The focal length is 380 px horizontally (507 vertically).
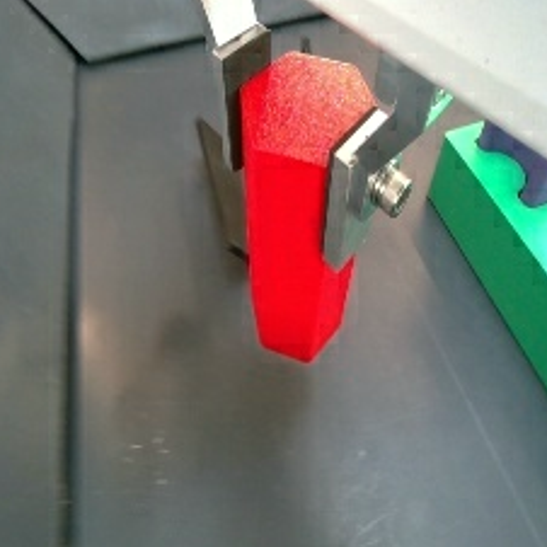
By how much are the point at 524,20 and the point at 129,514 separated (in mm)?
241

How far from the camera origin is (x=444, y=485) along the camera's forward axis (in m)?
0.22

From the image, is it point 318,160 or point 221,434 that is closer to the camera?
point 318,160

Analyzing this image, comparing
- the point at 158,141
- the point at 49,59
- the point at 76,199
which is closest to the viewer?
the point at 76,199

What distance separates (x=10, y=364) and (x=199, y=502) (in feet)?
0.43

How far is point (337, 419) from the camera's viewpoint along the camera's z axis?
0.24 meters

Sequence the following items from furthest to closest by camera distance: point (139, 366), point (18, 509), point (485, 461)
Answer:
point (139, 366)
point (485, 461)
point (18, 509)

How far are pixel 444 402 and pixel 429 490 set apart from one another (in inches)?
1.77

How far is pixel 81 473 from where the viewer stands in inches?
8.99

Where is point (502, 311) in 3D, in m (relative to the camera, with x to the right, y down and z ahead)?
(0.166, 0.020, 0.272)

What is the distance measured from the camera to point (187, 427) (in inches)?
9.47

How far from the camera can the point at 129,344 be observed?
26.9cm

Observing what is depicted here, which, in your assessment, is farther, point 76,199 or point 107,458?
point 76,199

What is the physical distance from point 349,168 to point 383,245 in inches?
8.39

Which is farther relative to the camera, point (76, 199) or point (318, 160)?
point (76, 199)

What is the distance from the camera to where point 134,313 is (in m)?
0.28

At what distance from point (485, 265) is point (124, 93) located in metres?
0.38

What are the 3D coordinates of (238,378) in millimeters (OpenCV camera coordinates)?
(-24, 53, 256)

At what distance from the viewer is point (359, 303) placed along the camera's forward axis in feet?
0.93

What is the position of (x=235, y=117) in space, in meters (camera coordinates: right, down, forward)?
(-0.014, -0.044, 0.140)

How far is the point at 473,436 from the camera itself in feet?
0.77

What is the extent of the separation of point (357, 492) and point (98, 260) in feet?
0.77

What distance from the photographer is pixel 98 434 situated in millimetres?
239
